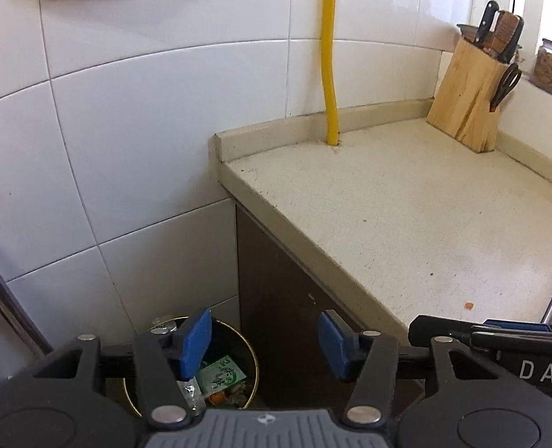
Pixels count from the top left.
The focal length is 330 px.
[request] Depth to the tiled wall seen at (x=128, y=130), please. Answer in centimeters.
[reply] Roughly 38.4 cm from the viewpoint.
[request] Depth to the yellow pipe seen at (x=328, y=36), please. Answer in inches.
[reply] I'd say 17.9 in.
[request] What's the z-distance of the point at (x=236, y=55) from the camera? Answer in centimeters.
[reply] Roughly 41.1 cm from the viewpoint.
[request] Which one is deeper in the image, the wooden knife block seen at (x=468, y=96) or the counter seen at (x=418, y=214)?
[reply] It's the wooden knife block.
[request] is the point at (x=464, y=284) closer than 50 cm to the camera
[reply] Yep.
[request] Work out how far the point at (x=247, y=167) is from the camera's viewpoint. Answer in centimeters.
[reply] The camera is 47.5 cm from the point at (x=247, y=167).
